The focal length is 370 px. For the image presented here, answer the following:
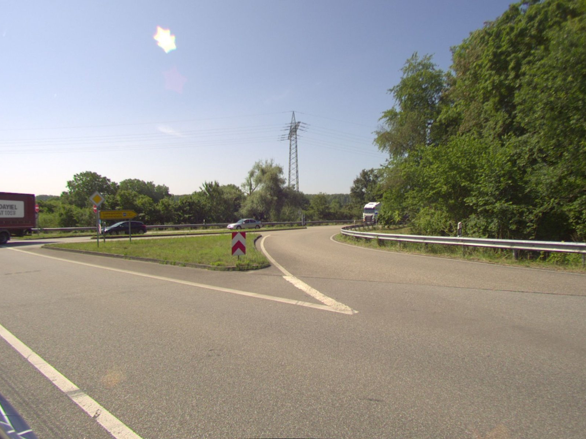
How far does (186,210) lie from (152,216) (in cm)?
545

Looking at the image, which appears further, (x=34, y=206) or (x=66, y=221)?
(x=66, y=221)

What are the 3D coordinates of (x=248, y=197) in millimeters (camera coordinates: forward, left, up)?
(67504, 8232, 3941)

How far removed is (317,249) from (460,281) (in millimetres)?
10979

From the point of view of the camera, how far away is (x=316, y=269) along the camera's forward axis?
36.3 ft

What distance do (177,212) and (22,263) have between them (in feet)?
141

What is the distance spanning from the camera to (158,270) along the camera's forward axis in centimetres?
1159

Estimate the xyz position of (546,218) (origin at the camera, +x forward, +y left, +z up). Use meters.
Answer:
(17.64, -12.02, 0.03)

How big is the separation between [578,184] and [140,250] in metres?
19.4

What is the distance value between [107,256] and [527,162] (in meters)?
20.9

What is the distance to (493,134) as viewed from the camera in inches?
981

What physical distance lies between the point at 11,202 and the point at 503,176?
3197 cm

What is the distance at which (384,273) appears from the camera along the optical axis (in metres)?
10.3

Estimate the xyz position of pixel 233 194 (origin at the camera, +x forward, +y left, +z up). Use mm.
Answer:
(66288, 10933, 4492)

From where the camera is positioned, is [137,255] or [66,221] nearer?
[137,255]

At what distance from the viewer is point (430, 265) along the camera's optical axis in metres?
12.1

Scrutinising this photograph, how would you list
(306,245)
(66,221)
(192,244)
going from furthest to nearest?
(66,221) > (306,245) > (192,244)

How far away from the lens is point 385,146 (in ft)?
130

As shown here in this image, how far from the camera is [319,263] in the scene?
12.6 metres

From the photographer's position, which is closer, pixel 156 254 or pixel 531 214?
pixel 156 254

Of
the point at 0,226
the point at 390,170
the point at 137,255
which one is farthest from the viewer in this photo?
the point at 390,170

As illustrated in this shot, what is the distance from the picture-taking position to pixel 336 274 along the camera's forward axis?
33.1 ft

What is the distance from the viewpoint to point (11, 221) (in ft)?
85.8
